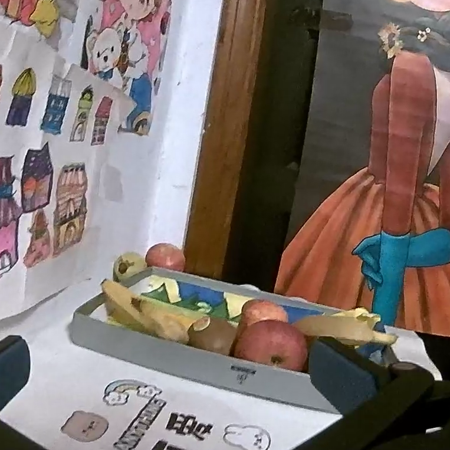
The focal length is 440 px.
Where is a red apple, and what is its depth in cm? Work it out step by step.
Location: (269, 342)
Endpoints: (268, 364), (277, 320)
Span in the image = sqrt((277 - 268)**2 + (364 - 320)**2) = 45 px
Real span ~ 4.3 cm
Distance from the camera = focal length * real span / span in the image = 440 * 4.3 / 45 = 42.0 cm
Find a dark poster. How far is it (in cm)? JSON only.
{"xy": [419, 148], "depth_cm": 84.9}
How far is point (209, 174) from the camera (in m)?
0.764
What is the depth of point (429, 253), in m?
0.872
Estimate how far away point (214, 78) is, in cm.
73.8
